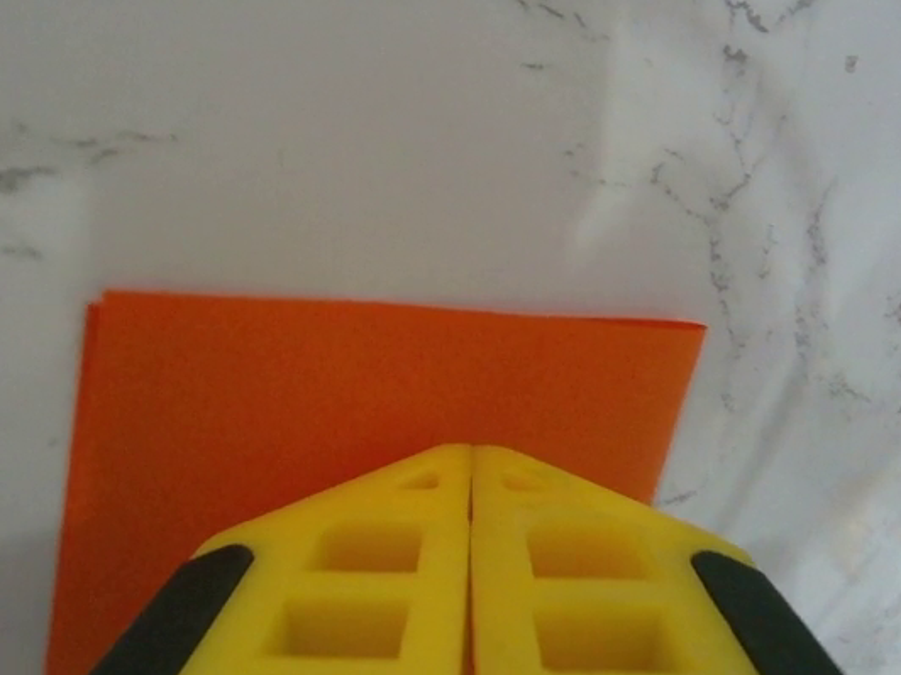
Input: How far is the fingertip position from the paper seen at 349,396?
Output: About 0.025 m from the paper seen at 349,396.
